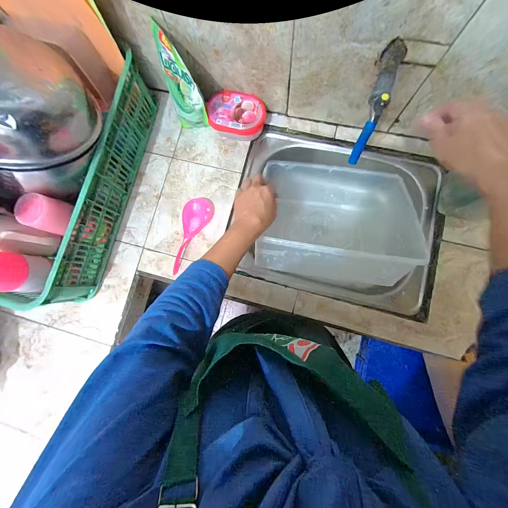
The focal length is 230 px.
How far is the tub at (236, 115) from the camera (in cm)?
57.8
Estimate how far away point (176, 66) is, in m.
0.49
